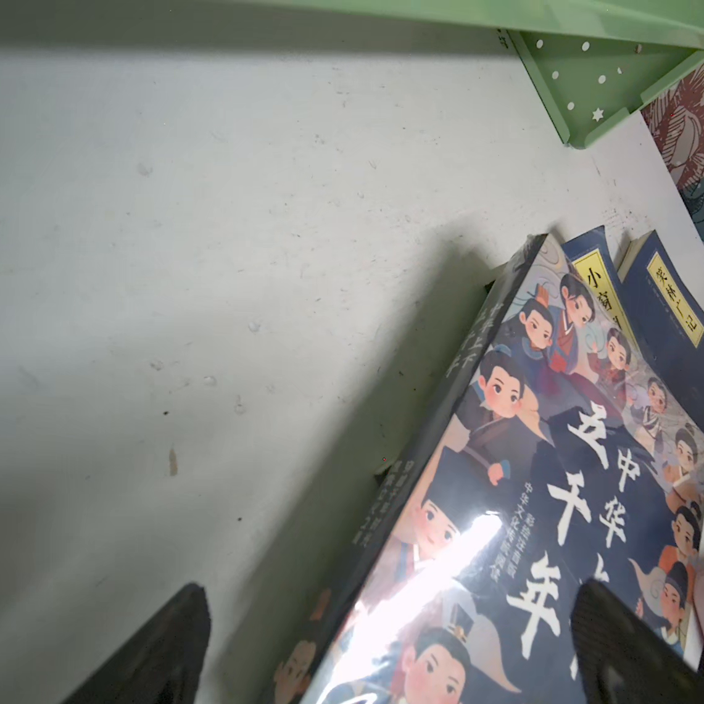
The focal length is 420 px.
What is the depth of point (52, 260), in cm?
13.8
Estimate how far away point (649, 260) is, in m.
0.392
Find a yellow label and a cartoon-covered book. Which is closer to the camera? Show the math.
Yellow label: pixel (656, 268), depth ~ 39.5 cm
Cartoon-covered book: pixel (545, 489), depth ~ 18.0 cm
Comparison: 18.0 < 39.5
Closer: cartoon-covered book
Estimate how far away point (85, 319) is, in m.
0.138
